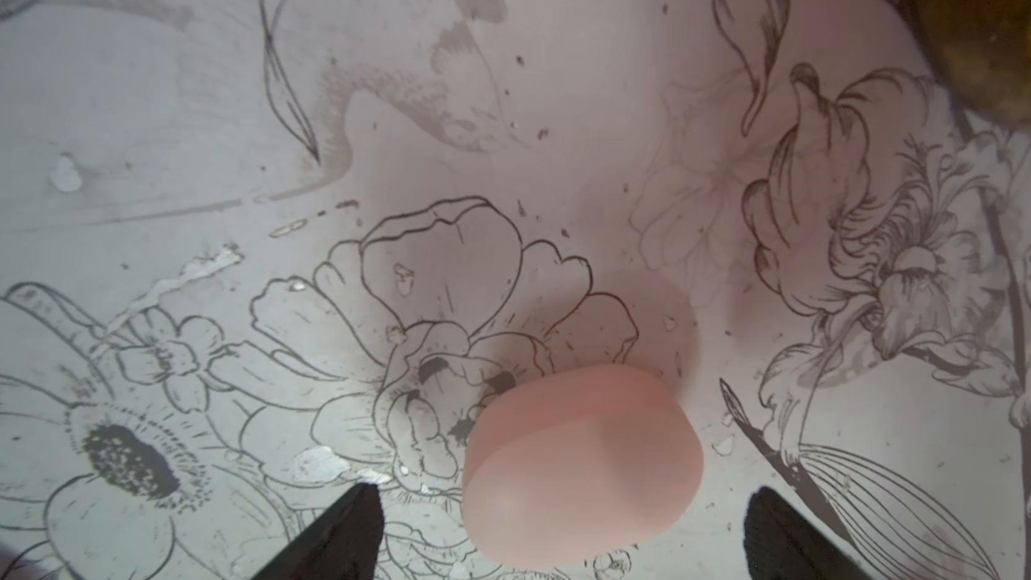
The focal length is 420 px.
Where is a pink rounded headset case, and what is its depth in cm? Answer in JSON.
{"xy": [580, 464], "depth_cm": 9.6}
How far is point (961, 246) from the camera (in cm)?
12.7
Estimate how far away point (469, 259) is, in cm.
10.2
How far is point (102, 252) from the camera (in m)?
0.089
